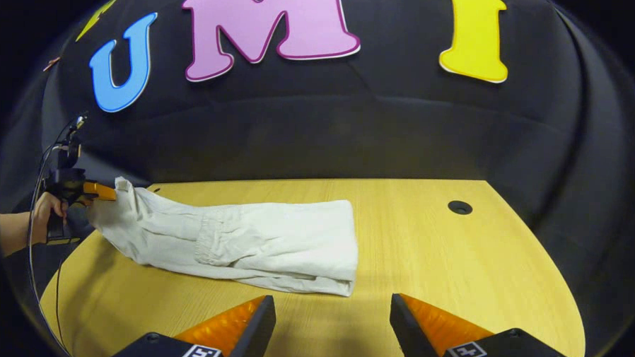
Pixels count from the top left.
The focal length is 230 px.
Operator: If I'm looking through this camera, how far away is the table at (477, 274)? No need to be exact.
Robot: 9 inches.
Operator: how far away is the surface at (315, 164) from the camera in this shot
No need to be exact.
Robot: 21 inches.
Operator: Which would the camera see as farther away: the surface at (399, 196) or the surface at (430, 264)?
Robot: The surface at (399, 196).
